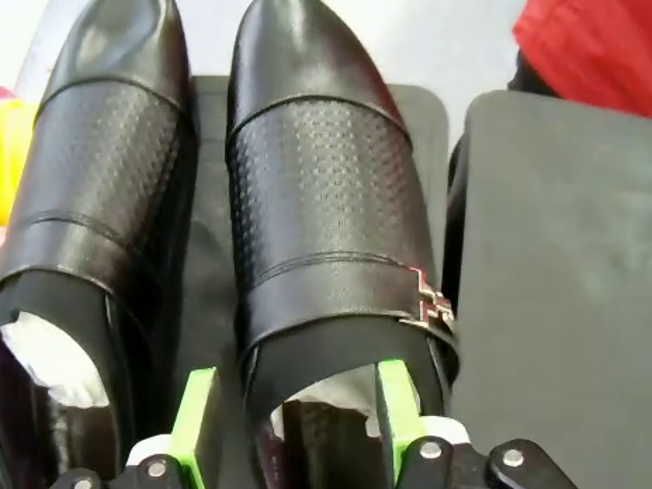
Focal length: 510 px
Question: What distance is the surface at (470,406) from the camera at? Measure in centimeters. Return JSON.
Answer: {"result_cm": 25}

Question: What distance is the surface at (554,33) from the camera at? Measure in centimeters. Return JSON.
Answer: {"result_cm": 48}

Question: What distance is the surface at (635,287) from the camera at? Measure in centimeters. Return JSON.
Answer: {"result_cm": 25}

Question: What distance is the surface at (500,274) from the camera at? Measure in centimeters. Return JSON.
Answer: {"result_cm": 25}

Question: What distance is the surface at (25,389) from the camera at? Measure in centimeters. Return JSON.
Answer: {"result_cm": 19}

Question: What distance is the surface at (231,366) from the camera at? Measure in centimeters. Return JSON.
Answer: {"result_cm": 25}

